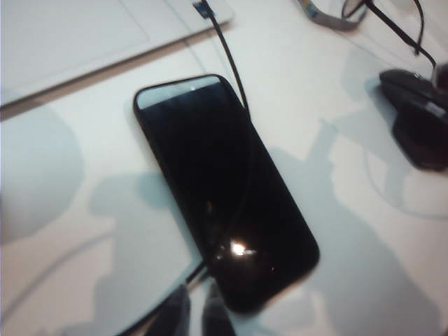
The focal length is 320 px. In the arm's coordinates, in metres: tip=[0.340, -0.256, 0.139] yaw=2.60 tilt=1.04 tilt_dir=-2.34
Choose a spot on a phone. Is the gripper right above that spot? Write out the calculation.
Phone: at (255, 241)
Spot straight below the gripper: (147, 315)
Offset right in the image ≈ 0.064 m
Offset up in the image ≈ 0.047 m
Image right, in the arm's axes = (cos(yaw), sin(yaw)) = (cos(2.60), sin(2.60)) = (-0.857, 0.516)
Image up, in the arm's axes = (-sin(yaw), cos(yaw)) = (-0.516, -0.857)
Move = offset right × image right + offset up × image up = 0.064 × (-0.857, 0.516) + 0.047 × (-0.516, -0.857) = (-0.079, -0.007) m
Target = tip + move = (0.340, -0.256) + (-0.079, -0.007) = (0.261, -0.263) m
Length of the move = √((-0.079)² + (-0.007)²) = 0.079 m
Lined up (within 0.02 m)? 0.079 ≥ 0.02, so no
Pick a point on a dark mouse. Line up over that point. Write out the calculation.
Dark mouse: at (421, 126)
Spot straight below the gripper: (147, 315)
Offset right in the image ≈ 0.237 m
Offset up in the image ≈ 0.176 m
Image right, in the arm's axes = (cos(yaw), sin(yaw)) = (cos(2.60), sin(2.60)) = (-0.857, 0.516)
Image up, in the arm's axes = (-sin(yaw), cos(yaw)) = (-0.516, -0.857)
Move = offset right × image right + offset up × image up = 0.237 × (-0.857, 0.516) + 0.176 × (-0.516, -0.857) = (-0.294, -0.029) m
Target = tip + move = (0.340, -0.256) + (-0.294, -0.029) = (0.046, -0.285) m
Length of the move = √((-0.294)² + (-0.029)²) = 0.295 m
Lined up to begin with (within 0.02 m)? 0.295 ≥ 0.02, so no
